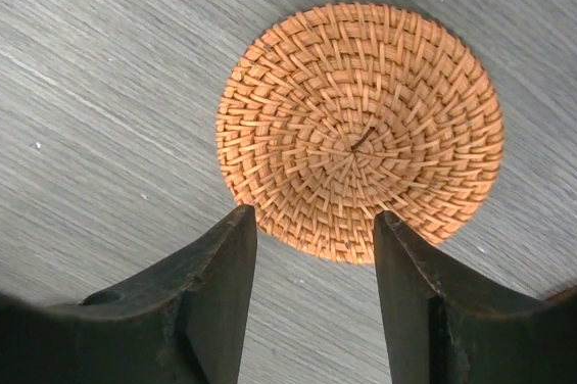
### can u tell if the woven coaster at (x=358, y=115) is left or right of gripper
right

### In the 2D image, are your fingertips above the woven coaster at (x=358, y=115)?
no

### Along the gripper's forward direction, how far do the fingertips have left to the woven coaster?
~2.6 centimetres

